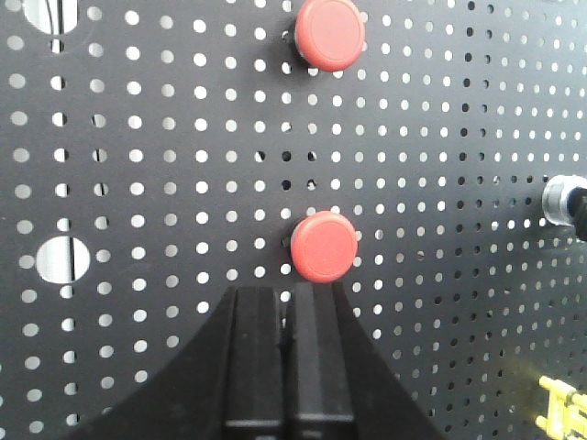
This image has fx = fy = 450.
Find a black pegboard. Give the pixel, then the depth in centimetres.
x=166, y=137, 22.3 centimeters
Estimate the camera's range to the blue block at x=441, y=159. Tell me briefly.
There isn't a blue block in this view.
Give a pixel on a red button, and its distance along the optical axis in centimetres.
x=323, y=248, 23.9 centimeters
